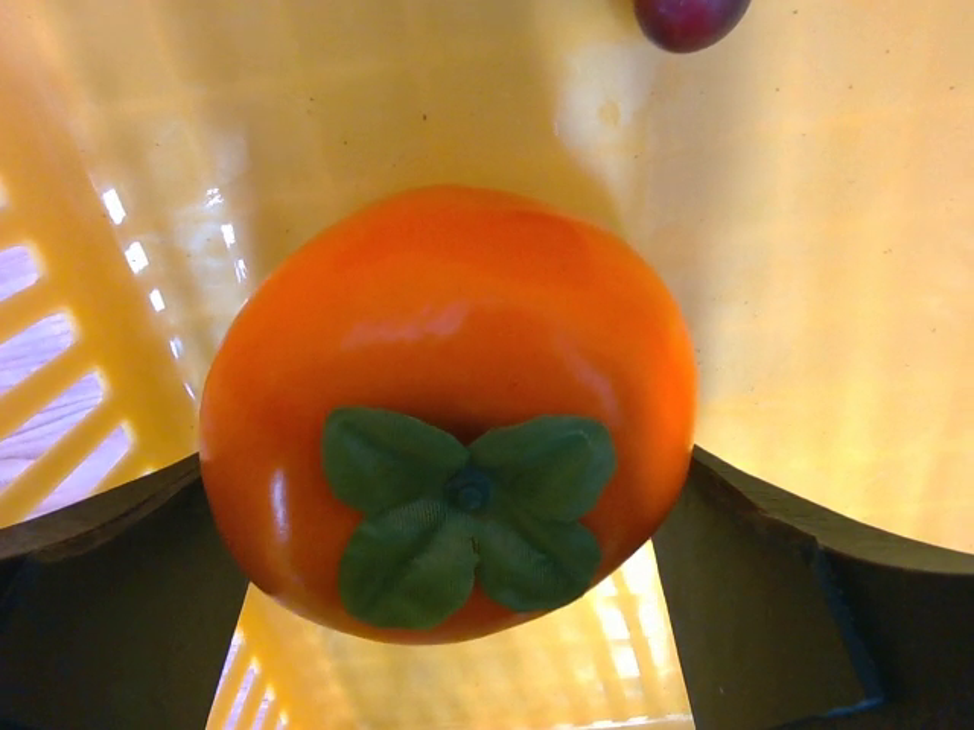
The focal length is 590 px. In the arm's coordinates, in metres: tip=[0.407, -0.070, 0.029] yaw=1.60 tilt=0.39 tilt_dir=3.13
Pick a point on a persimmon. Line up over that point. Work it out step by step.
Persimmon: at (448, 403)
Where the gripper would land: (457, 438)
Error right in the picture ≈ 0.000 m
Error up in the picture ≈ 0.040 m
Picture right, in the arm's axes = (cos(yaw), sin(yaw)) = (cos(1.60), sin(1.60)) = (-0.029, 1.000)
Picture up, in the arm's axes = (-sin(yaw), cos(yaw)) = (-1.000, -0.029)
Move = error right × picture right + error up × picture up = 0.000 × (-0.029, 1.000) + 0.040 × (-1.000, -0.029) = (-0.040, -0.001) m
New position = tip + move = (0.407, -0.070) + (-0.040, -0.001) = (0.367, -0.071) m
Length of the move = √((-0.040)² + (-0.001)²) = 0.040 m
Lined up to begin with (within 0.02 m)? 0.040 ≥ 0.02, so no
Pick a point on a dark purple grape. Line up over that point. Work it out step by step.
Dark purple grape: at (681, 26)
Where the gripper would land: (457, 438)
Error right in the picture ≈ 0.036 m
Error up in the picture ≈ 0.091 m
Picture right, in the arm's axes = (cos(yaw), sin(yaw)) = (cos(1.60), sin(1.60)) = (-0.029, 1.000)
Picture up, in the arm's axes = (-sin(yaw), cos(yaw)) = (-1.000, -0.029)
Move = error right × picture right + error up × picture up = 0.036 × (-0.029, 1.000) + 0.091 × (-1.000, -0.029) = (-0.092, 0.033) m
New position = tip + move = (0.407, -0.070) + (-0.092, 0.033) = (0.315, -0.037) m
Length of the move = √((-0.092)² + 0.033²) = 0.098 m
Lined up to begin with (within 0.02 m)? 0.098 ≥ 0.02, so no
